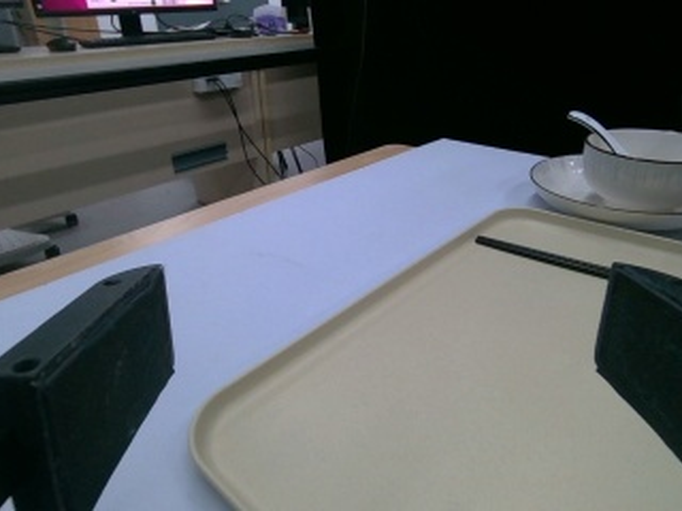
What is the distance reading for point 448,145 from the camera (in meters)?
0.710

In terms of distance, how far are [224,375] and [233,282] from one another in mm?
110

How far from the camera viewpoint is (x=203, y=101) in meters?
1.475

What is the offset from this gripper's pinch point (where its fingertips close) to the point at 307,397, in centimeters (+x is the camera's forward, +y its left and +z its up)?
(14.2, 2.6, -7.1)

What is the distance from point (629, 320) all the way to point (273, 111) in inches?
66.34

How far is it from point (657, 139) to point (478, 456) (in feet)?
1.314

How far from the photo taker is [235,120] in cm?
157.1

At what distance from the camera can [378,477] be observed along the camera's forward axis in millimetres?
210

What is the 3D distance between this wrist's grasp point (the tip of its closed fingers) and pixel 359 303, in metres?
0.209

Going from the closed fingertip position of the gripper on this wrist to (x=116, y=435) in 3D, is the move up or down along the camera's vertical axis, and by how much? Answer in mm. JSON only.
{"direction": "down", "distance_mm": 21}

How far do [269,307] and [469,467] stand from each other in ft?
0.584

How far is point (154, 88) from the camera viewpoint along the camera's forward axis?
1363 mm

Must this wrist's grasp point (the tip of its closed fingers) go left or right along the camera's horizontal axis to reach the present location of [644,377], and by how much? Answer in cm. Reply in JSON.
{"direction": "right", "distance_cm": 4.6}

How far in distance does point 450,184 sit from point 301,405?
38.0 cm

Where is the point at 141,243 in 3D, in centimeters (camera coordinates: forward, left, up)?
(47.5, 20.7, 1.2)

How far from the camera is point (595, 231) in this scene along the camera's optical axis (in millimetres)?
413

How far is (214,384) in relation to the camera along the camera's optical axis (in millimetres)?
269

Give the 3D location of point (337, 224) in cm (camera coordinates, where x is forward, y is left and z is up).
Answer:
(46.4, 0.4, 3.1)

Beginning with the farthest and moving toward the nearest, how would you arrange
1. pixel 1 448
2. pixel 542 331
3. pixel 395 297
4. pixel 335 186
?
pixel 335 186 → pixel 395 297 → pixel 542 331 → pixel 1 448

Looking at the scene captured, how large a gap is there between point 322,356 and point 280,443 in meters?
0.067

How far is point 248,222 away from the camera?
1.561 feet

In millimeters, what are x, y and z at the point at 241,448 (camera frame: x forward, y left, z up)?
(227, 49, -95)

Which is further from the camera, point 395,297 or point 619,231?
point 619,231

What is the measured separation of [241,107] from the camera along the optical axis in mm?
1567

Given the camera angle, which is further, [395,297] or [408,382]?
[395,297]

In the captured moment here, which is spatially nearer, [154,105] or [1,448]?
[1,448]

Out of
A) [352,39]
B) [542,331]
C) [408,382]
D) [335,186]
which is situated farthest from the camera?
[352,39]
